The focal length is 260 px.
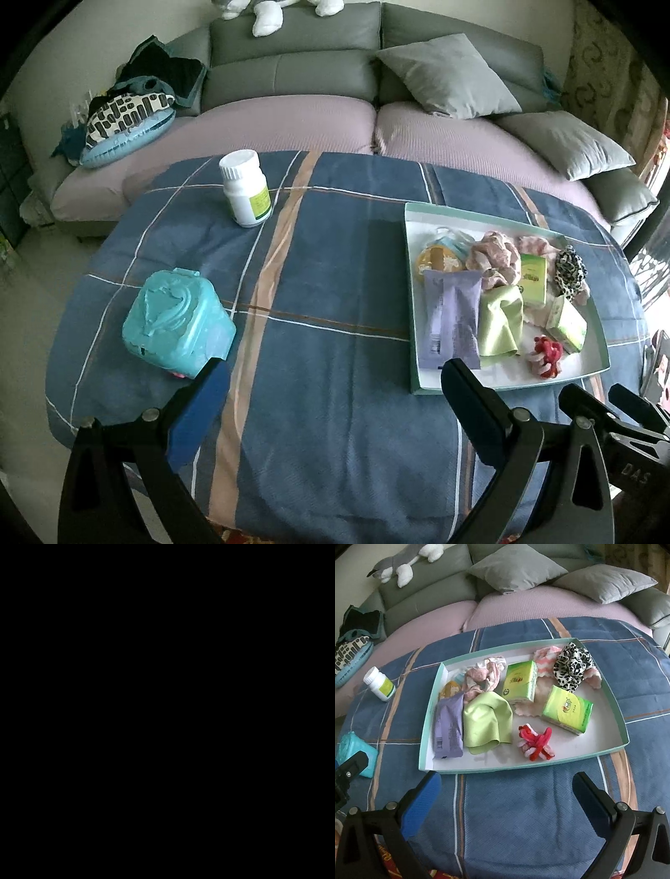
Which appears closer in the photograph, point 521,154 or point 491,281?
point 491,281

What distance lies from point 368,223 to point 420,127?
44.6cm

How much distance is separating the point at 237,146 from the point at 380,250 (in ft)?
1.509

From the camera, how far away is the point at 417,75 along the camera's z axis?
593mm

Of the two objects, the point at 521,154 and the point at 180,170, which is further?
the point at 521,154

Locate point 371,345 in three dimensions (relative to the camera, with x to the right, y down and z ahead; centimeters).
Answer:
(3.6, 5.6, 23.9)

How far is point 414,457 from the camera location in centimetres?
17.6

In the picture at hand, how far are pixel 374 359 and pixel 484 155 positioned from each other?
0.569 meters

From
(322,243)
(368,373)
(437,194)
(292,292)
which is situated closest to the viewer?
(368,373)

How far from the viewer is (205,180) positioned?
0.405 meters

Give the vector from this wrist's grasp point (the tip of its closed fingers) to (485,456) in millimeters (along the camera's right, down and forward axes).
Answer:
(51, 22, -69)

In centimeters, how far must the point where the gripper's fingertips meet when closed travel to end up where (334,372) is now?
10.3

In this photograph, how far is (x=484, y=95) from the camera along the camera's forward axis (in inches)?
21.86

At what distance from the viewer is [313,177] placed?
39.0cm

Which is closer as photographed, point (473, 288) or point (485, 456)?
point (485, 456)

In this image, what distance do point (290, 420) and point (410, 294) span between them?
0.163 meters

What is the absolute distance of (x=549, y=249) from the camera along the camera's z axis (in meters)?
0.266

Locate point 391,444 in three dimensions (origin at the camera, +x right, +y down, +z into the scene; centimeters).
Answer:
(4.9, 13.3, 18.5)

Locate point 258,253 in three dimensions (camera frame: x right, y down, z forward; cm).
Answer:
(-9.4, -4.3, 30.6)

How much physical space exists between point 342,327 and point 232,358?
0.115m

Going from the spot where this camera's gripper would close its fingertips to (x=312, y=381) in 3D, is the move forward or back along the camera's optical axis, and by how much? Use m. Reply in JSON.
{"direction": "forward", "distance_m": 0.089}

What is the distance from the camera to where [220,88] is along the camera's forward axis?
0.782 m

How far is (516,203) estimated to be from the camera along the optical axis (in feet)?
1.236

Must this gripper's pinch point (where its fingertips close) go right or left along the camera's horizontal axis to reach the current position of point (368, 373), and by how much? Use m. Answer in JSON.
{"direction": "right", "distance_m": 0.032}

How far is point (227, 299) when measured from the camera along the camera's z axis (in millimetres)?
271

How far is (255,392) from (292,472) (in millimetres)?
80

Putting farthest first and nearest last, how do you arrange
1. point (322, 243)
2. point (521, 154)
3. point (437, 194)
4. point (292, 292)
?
point (521, 154)
point (437, 194)
point (322, 243)
point (292, 292)
